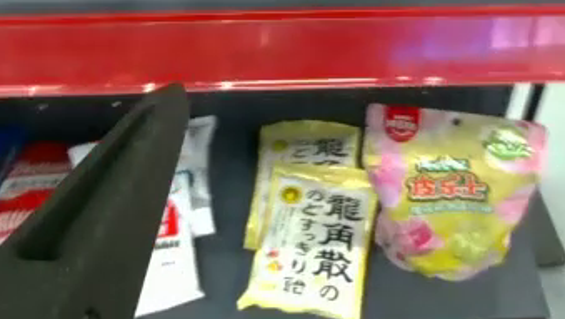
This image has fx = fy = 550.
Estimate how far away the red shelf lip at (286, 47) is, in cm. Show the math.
Physical size ≈ 3.9 cm
Edges: (286, 10), (288, 87)
Size in the image = √((288 − 286)² + (87 − 10)²) = 77 px
Distance = focal length × physical size ÷ size in the image = 550 × 3.9 ÷ 77 = 27.9 cm
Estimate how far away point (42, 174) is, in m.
0.689
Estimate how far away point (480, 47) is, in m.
0.280
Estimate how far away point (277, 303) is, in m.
0.583
